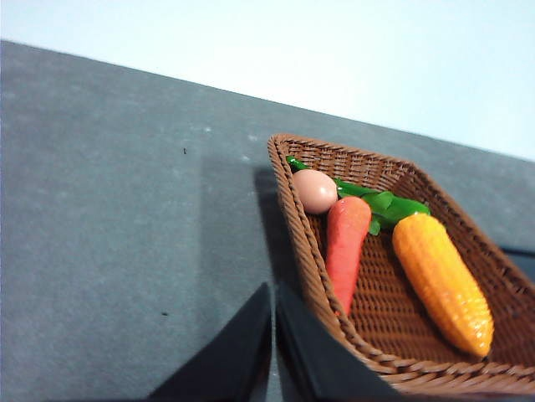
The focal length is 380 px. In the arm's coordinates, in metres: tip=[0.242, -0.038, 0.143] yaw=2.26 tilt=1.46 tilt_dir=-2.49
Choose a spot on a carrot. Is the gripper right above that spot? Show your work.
Carrot: pixel (347, 246)
Going straight down, the gripper lands: below the picture
Error right in the picture ~ 0.084 m
Error up in the picture ~ 0.170 m
Picture right, in the arm's axes = (cos(yaw), sin(yaw)) = (cos(2.26), sin(2.26)) = (-0.636, 0.772)
Picture up, in the arm's axes = (-sin(yaw), cos(yaw)) = (-0.772, -0.636)
Move = error right * picture right + error up * picture up = 0.084 * (-0.636, 0.772) + 0.170 * (-0.772, -0.636) = (-0.185, -0.043) m
Target = tip + move = (0.242, -0.038) + (-0.185, -0.043) = (0.057, -0.081) m
Distance to move = sqrt((-0.185)**2 + (-0.043)**2) = 0.190 m
Lined up (within 0.02 m)? 0.190 >= 0.02, so no
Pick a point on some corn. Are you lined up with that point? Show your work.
Corn: pixel (442, 280)
Going straight down, the gripper lands: below the picture
Error right in the picture ~ 0.160 m
Error up in the picture ~ 0.147 m
Picture right, in the arm's axes = (cos(yaw), sin(yaw)) = (cos(2.26), sin(2.26)) = (-0.636, 0.772)
Picture up, in the arm's axes = (-sin(yaw), cos(yaw)) = (-0.772, -0.636)
Move = error right * picture right + error up * picture up = 0.160 * (-0.636, 0.772) + 0.147 * (-0.772, -0.636) = (-0.215, 0.030) m
Target = tip + move = (0.242, -0.038) + (-0.215, 0.030) = (0.027, -0.008) m
Distance to move = sqrt((-0.215)**2 + 0.030**2) = 0.217 m
Lined up (within 0.02 m)? 0.217 >= 0.02, so no
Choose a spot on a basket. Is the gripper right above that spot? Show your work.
Basket: pixel (351, 336)
Going straight down, the gripper lands: below the picture
Error right in the picture ~ 0.060 m
Error up in the picture ~ 0.054 m
Picture right, in the arm's axes = (cos(yaw), sin(yaw)) = (cos(2.26), sin(2.26)) = (-0.636, 0.772)
Picture up, in the arm's axes = (-sin(yaw), cos(yaw)) = (-0.772, -0.636)
Move = error right * picture right + error up * picture up = 0.060 * (-0.636, 0.772) + 0.054 * (-0.772, -0.636) = (-0.080, 0.012) m
Target = tip + move = (0.242, -0.038) + (-0.080, 0.012) = (0.162, -0.026) m
Distance to move = sqrt((-0.080)**2 + 0.012**2) = 0.081 m
Lined up (within 0.02 m)? 0.081 >= 0.02, so no
